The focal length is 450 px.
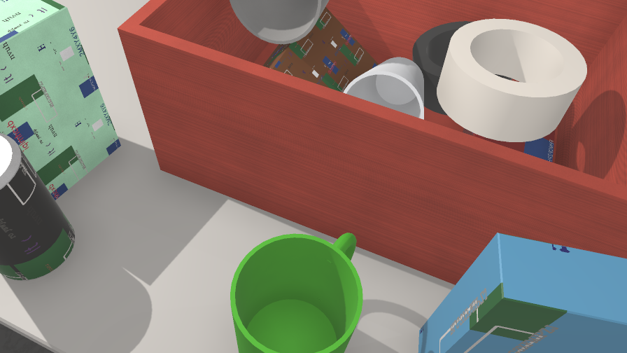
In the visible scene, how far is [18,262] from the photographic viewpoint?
1.183 ft

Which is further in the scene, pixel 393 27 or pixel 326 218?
pixel 393 27

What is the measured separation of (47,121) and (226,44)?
7.53 inches

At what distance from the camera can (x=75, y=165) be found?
0.44 meters

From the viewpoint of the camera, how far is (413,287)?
413 millimetres

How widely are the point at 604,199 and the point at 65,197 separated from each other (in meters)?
0.45

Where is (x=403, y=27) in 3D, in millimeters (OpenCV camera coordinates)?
(113, -187, 570)

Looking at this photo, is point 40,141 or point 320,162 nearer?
point 320,162

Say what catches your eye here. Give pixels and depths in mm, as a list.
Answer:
- mug [297, 295]: 387 mm

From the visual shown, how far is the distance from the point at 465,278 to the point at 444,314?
0.04 metres

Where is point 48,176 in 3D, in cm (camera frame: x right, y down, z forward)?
(-24.3, 0.0, 41.6)

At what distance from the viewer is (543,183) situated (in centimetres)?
29.0

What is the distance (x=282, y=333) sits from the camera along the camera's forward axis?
37.5 cm

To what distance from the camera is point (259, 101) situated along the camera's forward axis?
33.5 cm

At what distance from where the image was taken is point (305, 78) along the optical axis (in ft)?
1.40

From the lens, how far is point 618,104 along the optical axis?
407 mm

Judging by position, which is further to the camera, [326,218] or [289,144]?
[326,218]

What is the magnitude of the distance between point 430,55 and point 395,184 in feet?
0.76
